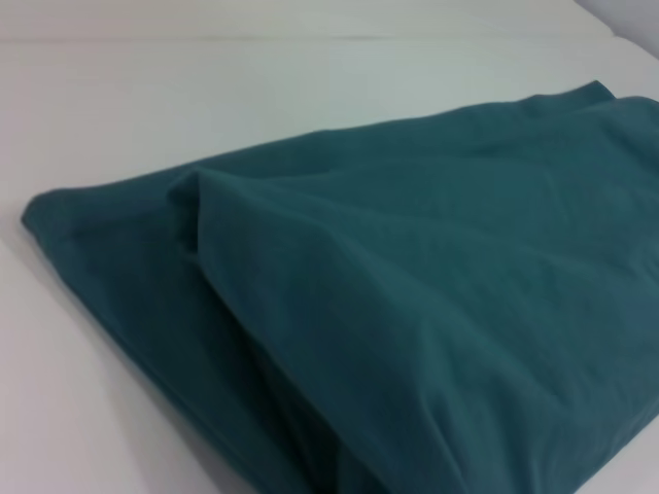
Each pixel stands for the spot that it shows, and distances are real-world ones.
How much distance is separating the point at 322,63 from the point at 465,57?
0.556 ft

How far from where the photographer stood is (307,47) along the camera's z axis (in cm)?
45.7

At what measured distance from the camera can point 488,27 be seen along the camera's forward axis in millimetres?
637

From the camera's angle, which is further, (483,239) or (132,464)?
(483,239)

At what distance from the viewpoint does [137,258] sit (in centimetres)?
25.7

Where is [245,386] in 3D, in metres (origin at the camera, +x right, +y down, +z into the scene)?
(-0.029, 0.050, 0.233)

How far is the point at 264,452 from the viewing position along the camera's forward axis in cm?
21.9

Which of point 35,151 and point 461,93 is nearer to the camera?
point 35,151

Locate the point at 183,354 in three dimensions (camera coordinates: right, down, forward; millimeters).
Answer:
(-51, 38, 233)

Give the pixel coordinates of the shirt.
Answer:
(411,298)

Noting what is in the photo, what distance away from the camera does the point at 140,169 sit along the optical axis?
0.300 meters

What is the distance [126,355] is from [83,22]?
9.42 inches

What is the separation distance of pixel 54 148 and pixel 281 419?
0.540 feet

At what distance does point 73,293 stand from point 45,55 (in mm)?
168

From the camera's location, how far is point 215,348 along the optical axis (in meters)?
0.239

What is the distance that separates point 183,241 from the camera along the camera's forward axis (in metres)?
0.271

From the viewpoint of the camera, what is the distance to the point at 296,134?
37.0cm

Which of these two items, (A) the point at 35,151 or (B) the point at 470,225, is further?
(B) the point at 470,225
